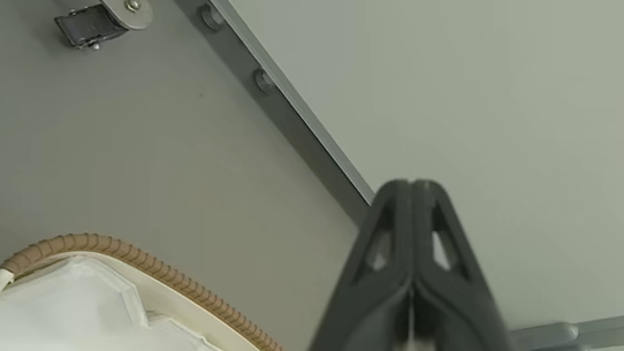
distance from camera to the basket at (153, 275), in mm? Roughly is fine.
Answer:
424 mm
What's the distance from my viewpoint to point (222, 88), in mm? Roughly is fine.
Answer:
737 mm
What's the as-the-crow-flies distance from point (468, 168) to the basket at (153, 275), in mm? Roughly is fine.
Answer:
431 mm
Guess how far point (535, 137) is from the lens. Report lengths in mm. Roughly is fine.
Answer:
643 mm
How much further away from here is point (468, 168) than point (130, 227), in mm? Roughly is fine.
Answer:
122 mm
